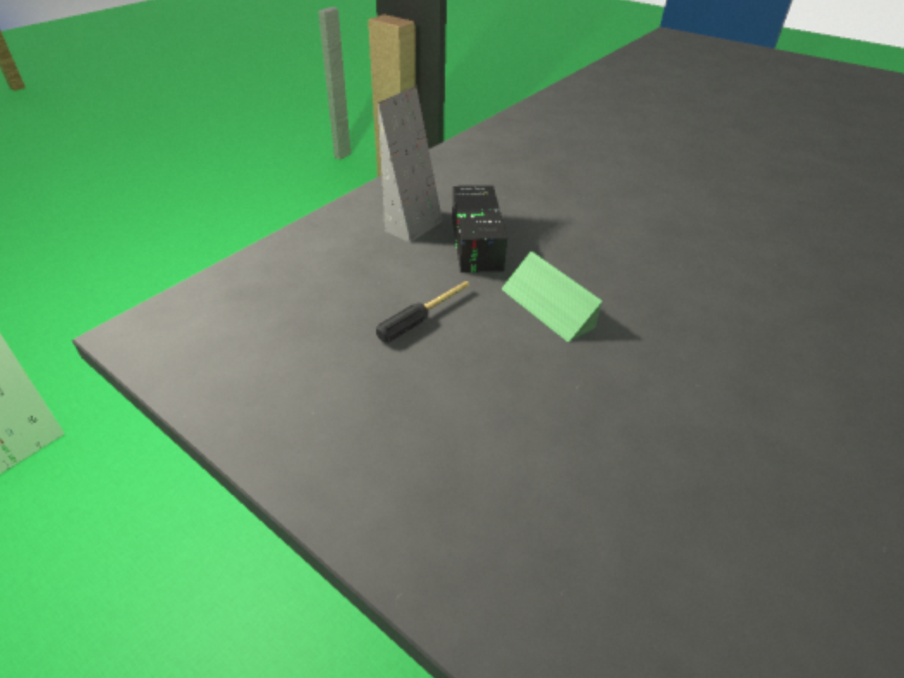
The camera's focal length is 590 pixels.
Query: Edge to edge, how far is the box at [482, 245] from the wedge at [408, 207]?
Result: 1.3 cm
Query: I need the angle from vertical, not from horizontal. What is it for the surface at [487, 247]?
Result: 2 deg
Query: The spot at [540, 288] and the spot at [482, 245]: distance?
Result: 8.7 cm
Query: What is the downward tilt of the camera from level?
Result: 43 deg
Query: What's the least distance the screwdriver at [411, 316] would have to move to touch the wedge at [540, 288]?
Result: 4.0 cm
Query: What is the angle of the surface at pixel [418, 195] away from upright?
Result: 15 deg
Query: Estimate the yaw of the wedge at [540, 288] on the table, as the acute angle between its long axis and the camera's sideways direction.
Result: 54 deg
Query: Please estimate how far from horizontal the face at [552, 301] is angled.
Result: 43 deg
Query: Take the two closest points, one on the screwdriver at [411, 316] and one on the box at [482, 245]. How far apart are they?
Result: 3.3 cm
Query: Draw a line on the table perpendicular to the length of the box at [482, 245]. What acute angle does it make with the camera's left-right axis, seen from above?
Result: 6 deg
